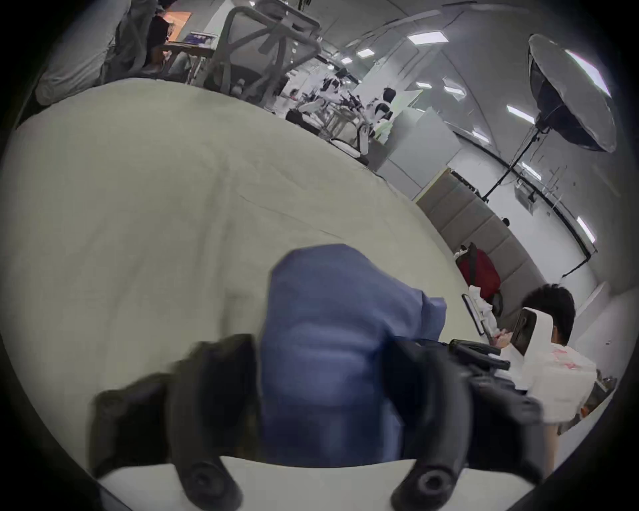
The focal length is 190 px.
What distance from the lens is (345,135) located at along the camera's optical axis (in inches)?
120.09

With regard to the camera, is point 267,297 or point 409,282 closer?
point 267,297

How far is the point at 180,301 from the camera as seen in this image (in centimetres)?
9.9

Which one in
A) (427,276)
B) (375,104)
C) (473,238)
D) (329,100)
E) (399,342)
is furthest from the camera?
(329,100)

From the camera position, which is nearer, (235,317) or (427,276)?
(235,317)

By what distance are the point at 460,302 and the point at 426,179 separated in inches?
128.43

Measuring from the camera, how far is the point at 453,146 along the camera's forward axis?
7.837ft

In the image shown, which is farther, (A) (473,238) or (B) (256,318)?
(A) (473,238)

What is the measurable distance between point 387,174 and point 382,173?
0.305 ft

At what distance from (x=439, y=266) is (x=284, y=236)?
54.2cm

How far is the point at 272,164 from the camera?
308 mm

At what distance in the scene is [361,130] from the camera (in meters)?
2.45

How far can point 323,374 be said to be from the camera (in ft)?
0.29

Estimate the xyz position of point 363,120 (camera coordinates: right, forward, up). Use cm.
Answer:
(63.6, 228.5, 199.9)

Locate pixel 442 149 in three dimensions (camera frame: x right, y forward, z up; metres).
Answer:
(2.093, 2.475, 1.831)

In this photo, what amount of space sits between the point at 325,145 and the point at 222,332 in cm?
85.8

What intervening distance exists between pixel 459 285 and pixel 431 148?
3.03 meters

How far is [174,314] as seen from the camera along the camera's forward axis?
92 millimetres

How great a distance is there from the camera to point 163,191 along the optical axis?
13.9cm

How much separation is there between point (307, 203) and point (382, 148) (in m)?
3.43

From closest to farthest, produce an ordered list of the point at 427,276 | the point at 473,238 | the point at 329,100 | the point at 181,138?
the point at 181,138 < the point at 427,276 < the point at 473,238 < the point at 329,100

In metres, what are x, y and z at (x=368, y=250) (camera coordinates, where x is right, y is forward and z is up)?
(0.077, 0.296, 0.009)

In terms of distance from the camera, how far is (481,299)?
1.954 feet
